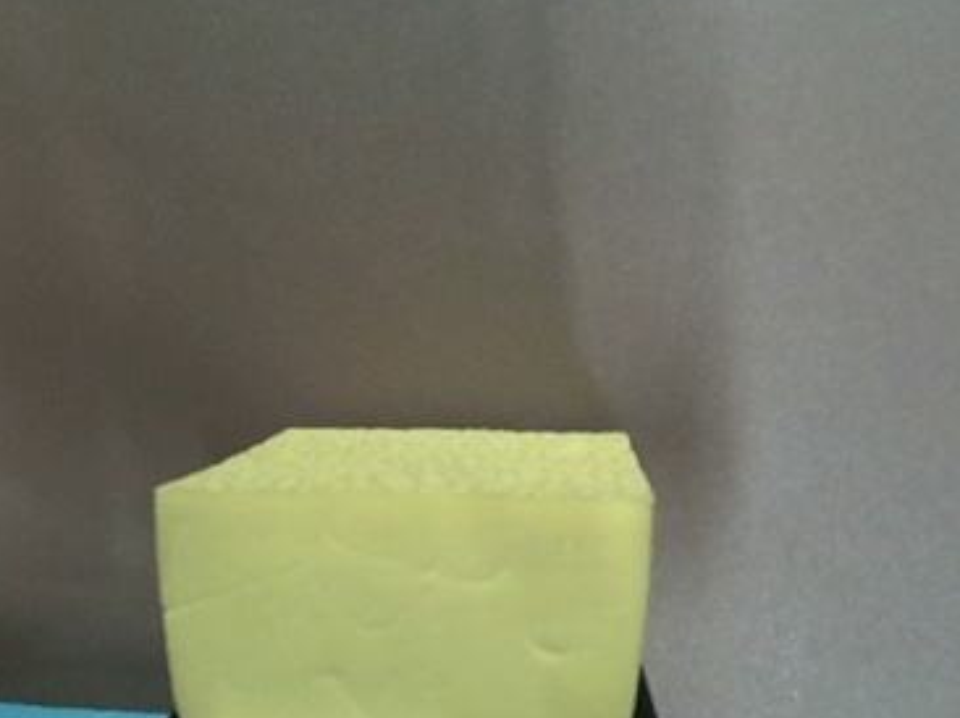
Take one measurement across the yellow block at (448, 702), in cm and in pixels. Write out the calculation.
Real span ≈ 5.4 cm
Edges: (177, 702), (630, 702)
Span in pixels = 630 − 177 = 453 px
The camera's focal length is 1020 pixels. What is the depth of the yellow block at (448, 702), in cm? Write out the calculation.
Depth = focal length × real span ÷ span in pixels = 1020 × 5.4 ÷ 453 = 12.2 cm
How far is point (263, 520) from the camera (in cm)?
11.7
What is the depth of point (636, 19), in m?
0.176
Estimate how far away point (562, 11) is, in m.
0.177
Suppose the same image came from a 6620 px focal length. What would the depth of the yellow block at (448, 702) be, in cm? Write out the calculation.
Depth = focal length × real span ÷ span in pixels = 6620 × 5.4 ÷ 453 = 78.9 cm
